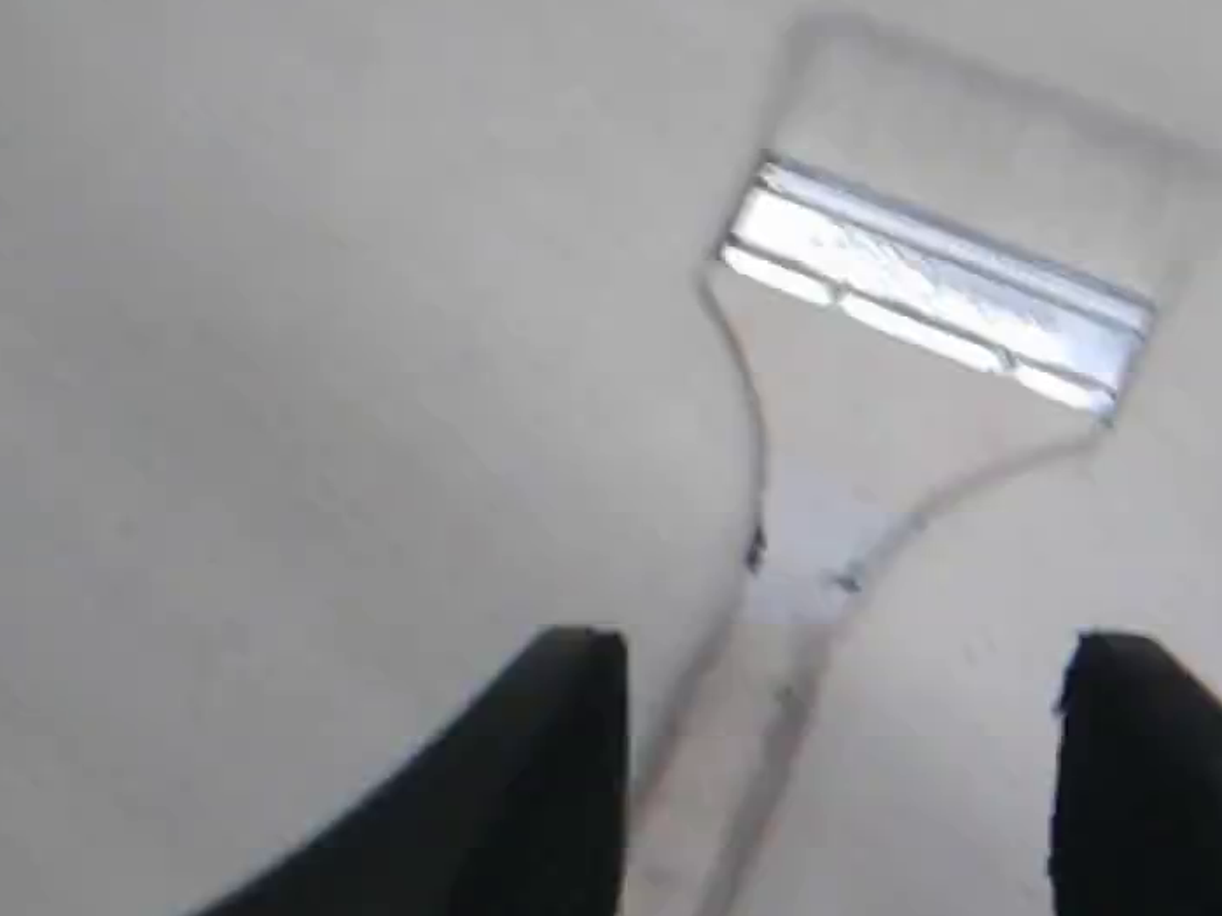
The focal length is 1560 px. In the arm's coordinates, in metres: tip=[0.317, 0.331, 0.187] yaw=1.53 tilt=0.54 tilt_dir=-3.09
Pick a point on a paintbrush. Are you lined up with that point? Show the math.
Paintbrush: pixel (941, 285)
Going straight down, the gripper lands at: (876, 694)
Gap right in the image ≈ 0.013 m
Gap up in the image ≈ 0.090 m
Image right, in the arm's axes = (cos(yaw), sin(yaw)) = (cos(1.53), sin(1.53)) = (0.041, 0.999)
Image up, in the arm's axes = (-sin(yaw), cos(yaw)) = (-0.999, 0.041)
Move = gap right × image right + gap up × image up = 0.013 × (0.041, 0.999) + 0.090 × (-0.999, 0.041) = (-0.089, 0.017) m
Goal = tip + move = (0.317, 0.331) + (-0.089, 0.017) = (0.228, 0.348) m
Length of the move = √((-0.089)² + 0.017²) = 0.091 m
Lined up (within 0.02 m)? 0.091 ≥ 0.02, so no
